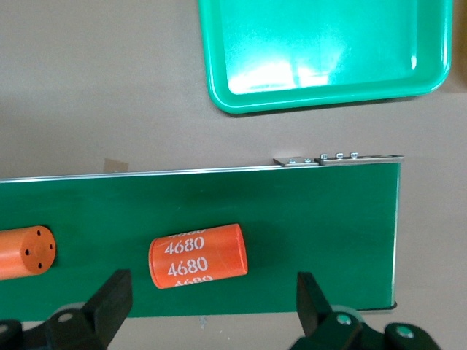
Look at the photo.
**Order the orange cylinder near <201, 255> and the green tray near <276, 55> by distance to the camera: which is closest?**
The orange cylinder

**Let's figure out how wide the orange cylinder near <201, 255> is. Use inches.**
1.7 in

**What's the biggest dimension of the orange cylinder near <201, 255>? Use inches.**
3.2 in

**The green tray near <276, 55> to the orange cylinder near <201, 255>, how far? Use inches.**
9.0 in

